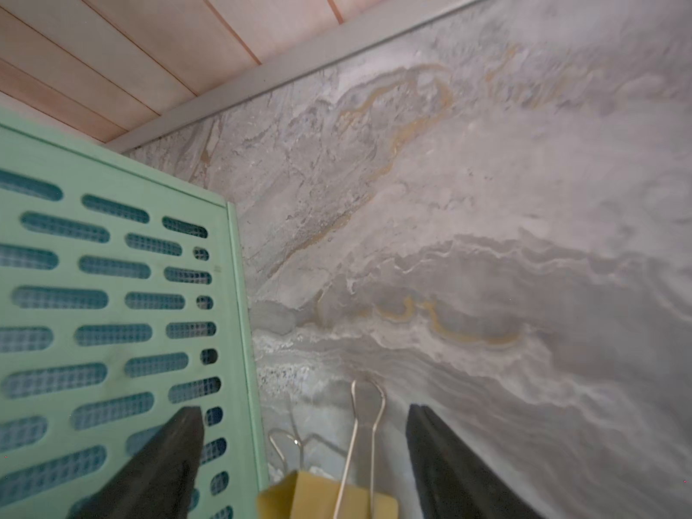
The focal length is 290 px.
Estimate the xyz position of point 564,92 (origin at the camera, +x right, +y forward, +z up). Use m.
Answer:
(0.071, 0.106, 0.051)

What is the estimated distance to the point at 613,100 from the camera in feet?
0.33

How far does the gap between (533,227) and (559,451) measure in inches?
2.46

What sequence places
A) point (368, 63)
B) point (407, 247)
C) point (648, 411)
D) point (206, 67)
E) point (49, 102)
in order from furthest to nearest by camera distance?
point (49, 102) > point (206, 67) > point (368, 63) > point (407, 247) > point (648, 411)

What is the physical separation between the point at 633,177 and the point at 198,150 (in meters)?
0.22

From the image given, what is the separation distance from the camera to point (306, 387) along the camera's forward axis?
5.22 inches

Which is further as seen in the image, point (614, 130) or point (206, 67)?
point (206, 67)

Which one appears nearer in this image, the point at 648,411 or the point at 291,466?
the point at 648,411

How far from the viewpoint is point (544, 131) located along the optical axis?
0.11m

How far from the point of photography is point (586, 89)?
0.10m

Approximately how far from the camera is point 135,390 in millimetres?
96

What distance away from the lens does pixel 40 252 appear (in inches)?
3.23

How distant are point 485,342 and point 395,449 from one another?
5.0 cm

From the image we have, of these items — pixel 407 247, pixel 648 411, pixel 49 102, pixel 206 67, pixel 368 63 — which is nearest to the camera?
pixel 648 411

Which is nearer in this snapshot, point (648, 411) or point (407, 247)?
point (648, 411)

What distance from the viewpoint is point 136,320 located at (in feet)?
0.34

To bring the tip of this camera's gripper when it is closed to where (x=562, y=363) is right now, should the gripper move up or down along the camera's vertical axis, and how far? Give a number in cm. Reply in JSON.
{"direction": "up", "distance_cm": 2.1}

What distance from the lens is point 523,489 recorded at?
0.10 m

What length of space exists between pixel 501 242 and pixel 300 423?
4.24 inches

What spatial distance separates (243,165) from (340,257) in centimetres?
9.1

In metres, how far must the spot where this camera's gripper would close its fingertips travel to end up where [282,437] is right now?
0.05

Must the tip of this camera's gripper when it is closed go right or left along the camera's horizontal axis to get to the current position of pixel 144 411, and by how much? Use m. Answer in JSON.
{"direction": "left", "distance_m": 0.061}

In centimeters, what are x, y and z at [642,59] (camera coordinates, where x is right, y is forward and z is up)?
(8.6, 9.8, 5.5)

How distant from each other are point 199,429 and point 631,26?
6.89 inches

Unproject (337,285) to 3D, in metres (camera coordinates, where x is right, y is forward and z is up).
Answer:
(-0.005, 0.133, -0.011)

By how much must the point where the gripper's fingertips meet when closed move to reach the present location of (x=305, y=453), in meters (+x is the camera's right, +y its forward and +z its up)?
(-0.006, 0.033, -0.031)

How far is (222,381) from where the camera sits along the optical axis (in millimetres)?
130
